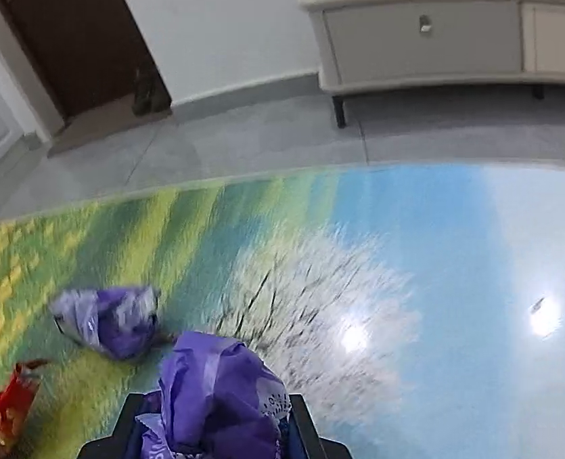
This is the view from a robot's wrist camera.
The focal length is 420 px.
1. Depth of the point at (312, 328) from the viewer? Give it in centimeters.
17.7 cm
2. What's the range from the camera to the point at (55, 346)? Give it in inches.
8.0 in
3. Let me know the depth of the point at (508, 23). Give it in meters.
0.970 m
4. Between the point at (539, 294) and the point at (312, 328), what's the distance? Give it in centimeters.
10.6 cm
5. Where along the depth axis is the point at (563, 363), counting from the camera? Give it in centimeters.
13.3 cm
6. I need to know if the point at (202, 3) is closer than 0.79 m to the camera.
no
